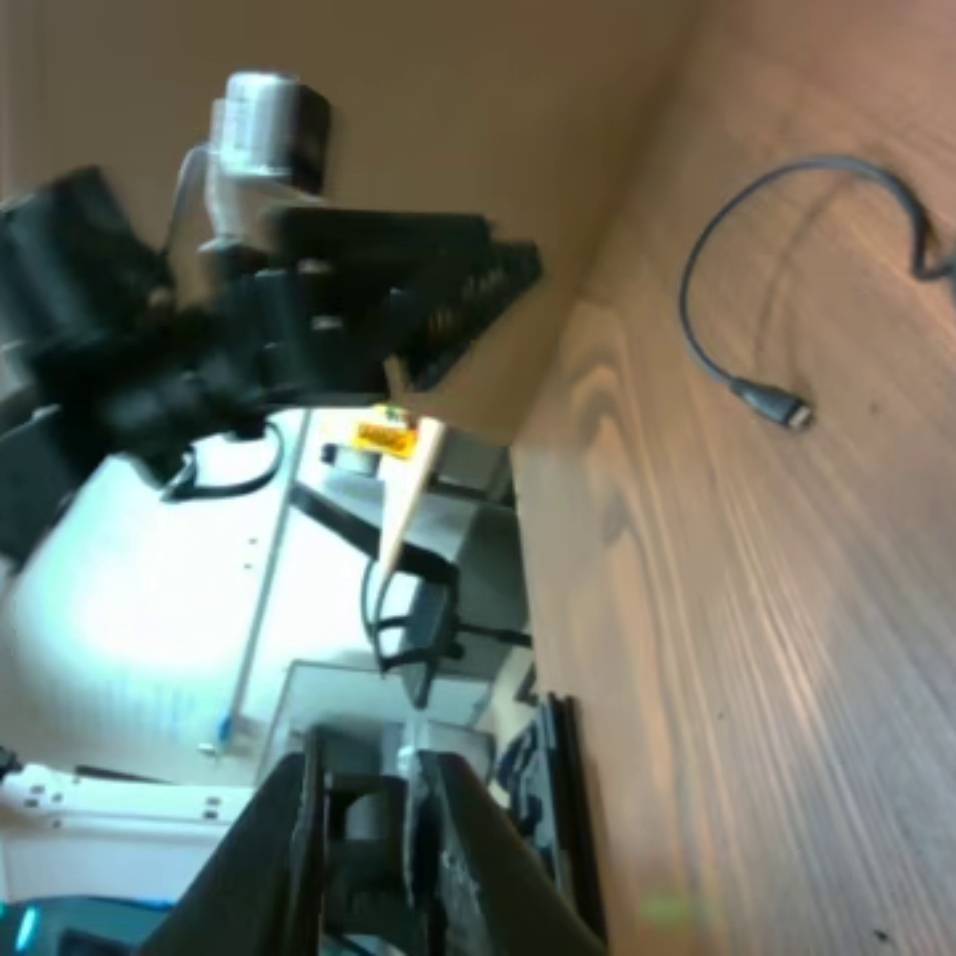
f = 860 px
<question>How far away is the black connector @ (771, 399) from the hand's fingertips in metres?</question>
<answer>Around 0.403 metres</answer>
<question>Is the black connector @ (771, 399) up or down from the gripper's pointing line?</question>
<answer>Down</answer>
